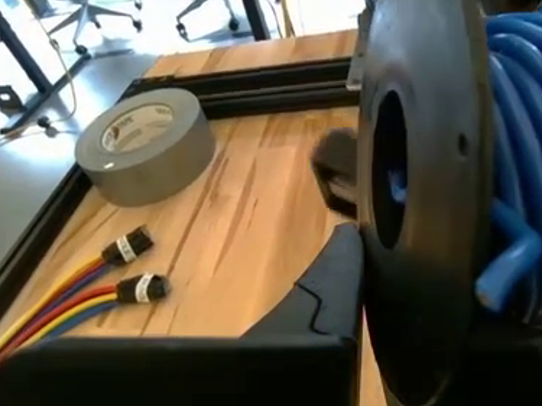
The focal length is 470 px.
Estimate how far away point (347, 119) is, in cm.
49.8
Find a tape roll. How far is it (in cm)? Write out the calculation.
Position in the image: (148, 145)
Edges: (89, 177), (204, 119)
Size in pixels = √((204 − 89)² + (177 − 119)²) = 129 px
True size ≈ 12.5 cm
Distance from the camera = focal length × true size / size in pixels = 470 × 12.5 / 129 = 45.5 cm
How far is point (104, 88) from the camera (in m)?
2.65
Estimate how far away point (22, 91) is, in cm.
278.3
